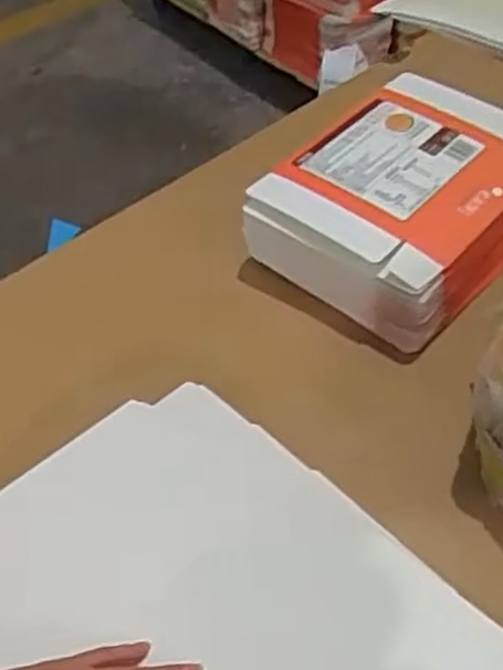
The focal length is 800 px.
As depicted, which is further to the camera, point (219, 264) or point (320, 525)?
point (219, 264)

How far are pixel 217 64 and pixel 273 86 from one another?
0.854ft

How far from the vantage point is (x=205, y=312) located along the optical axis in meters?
0.881

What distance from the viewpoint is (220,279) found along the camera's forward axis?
88.9cm

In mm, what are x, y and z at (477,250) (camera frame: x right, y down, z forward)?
(234, -88, 819)

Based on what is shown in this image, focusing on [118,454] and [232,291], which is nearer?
[118,454]

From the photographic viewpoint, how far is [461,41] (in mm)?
1230

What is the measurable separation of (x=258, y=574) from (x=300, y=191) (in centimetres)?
40.3

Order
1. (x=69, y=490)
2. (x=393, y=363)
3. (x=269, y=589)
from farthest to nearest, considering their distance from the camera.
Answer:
1. (x=393, y=363)
2. (x=69, y=490)
3. (x=269, y=589)

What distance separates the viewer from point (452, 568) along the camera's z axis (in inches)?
26.48

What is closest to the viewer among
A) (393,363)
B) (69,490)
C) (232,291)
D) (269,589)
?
(269,589)

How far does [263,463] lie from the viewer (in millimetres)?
711

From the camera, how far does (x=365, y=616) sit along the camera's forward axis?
61.9cm

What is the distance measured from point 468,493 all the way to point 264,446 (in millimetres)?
187

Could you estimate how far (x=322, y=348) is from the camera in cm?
83.6

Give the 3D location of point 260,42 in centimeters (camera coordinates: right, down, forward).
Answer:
(3.2, -94.9, 263.5)

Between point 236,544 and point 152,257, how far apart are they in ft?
1.226

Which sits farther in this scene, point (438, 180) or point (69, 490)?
point (438, 180)

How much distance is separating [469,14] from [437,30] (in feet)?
0.501

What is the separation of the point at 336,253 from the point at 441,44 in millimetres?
603

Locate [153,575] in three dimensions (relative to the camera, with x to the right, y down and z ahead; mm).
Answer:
(-80, 196, 650)

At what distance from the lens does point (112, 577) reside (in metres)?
0.647

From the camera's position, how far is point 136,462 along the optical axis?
72.5 centimetres
